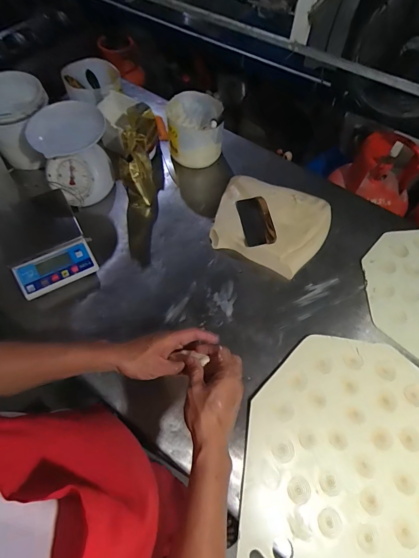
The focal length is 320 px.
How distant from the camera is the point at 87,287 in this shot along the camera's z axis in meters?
0.821

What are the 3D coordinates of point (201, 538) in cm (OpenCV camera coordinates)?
(-0.9, 28.6, 35.6)

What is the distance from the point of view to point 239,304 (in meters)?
0.792

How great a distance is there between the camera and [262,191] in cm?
89.1

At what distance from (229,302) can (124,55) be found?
2019 millimetres

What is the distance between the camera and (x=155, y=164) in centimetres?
96.8

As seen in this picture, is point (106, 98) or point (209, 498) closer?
point (209, 498)

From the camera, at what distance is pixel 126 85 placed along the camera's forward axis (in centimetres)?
120.0

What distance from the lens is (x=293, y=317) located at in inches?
30.62

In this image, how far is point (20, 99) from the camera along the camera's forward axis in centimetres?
102.5

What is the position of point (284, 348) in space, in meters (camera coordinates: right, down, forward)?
(0.168, 0.158, 0.732)

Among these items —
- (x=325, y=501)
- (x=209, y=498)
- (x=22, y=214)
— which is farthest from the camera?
(x=22, y=214)

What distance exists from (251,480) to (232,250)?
0.518 meters

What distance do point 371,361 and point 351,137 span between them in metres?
0.992

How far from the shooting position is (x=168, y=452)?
638mm

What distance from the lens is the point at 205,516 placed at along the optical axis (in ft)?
1.205

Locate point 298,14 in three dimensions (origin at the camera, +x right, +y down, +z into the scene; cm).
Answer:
(15.6, -46.3, 56.7)

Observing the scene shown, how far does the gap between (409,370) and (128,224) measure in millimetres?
800

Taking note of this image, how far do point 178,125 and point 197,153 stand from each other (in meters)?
0.154

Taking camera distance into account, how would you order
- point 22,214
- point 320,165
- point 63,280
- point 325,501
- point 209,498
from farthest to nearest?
point 320,165, point 22,214, point 63,280, point 325,501, point 209,498

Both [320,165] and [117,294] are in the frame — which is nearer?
[117,294]

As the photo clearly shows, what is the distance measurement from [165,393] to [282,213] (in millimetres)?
529

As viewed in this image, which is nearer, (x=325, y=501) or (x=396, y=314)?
(x=325, y=501)
